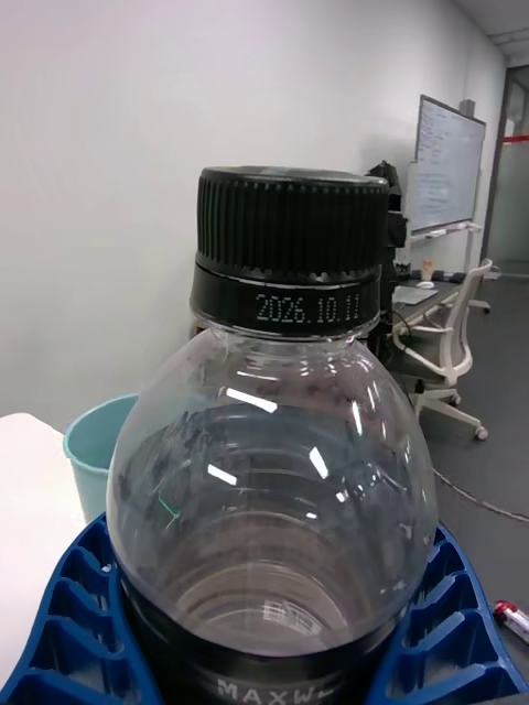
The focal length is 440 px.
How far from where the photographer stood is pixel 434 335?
2098 mm

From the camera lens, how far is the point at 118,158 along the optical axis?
5.113ft

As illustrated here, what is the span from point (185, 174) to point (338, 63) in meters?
1.407

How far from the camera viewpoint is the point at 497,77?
499.4 centimetres

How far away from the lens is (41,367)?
4.932 ft

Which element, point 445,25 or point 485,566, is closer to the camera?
point 485,566

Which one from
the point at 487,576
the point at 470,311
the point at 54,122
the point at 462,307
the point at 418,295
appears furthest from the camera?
the point at 470,311

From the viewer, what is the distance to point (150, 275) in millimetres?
1783

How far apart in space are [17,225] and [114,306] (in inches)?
17.63

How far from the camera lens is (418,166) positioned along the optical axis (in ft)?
9.966

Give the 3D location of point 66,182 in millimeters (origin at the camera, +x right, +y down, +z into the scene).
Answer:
(-644, -580, 1431)

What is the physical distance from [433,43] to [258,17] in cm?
229.2

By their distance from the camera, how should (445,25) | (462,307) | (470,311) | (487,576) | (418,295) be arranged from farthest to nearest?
1. (470,311)
2. (445,25)
3. (418,295)
4. (462,307)
5. (487,576)

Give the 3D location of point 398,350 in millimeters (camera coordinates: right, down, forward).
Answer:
(713, -27, 2229)

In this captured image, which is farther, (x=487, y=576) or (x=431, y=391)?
(x=431, y=391)

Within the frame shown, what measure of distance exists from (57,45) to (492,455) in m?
2.449

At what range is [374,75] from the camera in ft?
9.283

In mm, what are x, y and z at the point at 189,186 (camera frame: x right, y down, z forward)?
(-300, -720, 1832)

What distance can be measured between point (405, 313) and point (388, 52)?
2.080m

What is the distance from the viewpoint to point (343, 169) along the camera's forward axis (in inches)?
108.60

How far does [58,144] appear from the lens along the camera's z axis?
1387 mm

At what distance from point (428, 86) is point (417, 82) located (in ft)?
0.846

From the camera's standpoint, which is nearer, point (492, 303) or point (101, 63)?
point (101, 63)
